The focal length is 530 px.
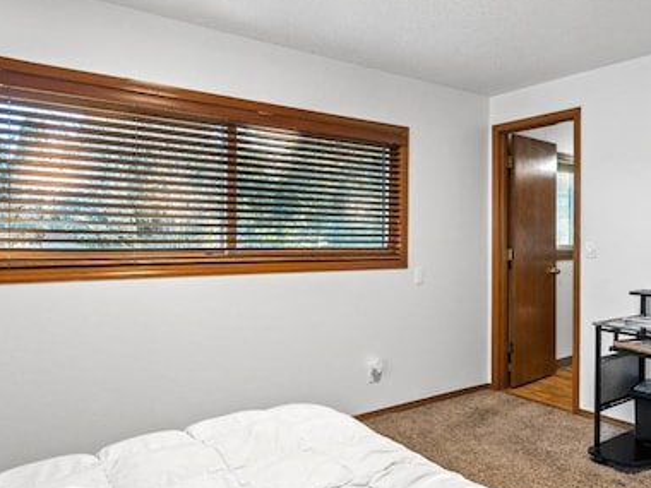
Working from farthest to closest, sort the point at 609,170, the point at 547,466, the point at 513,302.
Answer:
1. the point at 513,302
2. the point at 609,170
3. the point at 547,466

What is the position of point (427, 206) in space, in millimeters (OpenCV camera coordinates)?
(779, -284, 3931)

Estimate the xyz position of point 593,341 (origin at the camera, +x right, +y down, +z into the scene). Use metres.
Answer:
(1.87, 0.68, 3.48)

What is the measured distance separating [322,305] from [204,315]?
30.4 inches

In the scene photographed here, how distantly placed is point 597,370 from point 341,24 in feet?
7.85

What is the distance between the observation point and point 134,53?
289 centimetres

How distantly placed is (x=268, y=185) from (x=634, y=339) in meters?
2.35

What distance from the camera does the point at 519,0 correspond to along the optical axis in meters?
2.50

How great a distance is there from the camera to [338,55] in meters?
3.45

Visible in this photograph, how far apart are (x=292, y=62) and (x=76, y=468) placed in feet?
8.27

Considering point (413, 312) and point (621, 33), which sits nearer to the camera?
point (621, 33)

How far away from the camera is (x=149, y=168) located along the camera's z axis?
2.96 meters

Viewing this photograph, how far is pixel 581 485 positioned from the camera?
2562 millimetres

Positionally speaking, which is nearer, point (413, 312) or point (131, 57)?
point (131, 57)

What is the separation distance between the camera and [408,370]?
3858mm

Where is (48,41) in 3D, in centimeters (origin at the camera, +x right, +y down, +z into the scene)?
(-127, -95, 268)

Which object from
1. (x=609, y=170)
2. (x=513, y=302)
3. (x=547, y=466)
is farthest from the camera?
(x=513, y=302)

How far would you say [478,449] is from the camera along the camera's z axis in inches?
121

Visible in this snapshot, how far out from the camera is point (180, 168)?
3051 millimetres

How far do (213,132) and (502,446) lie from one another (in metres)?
2.53

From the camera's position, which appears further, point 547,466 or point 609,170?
point 609,170

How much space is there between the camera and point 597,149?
348cm

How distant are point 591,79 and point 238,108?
2397 millimetres
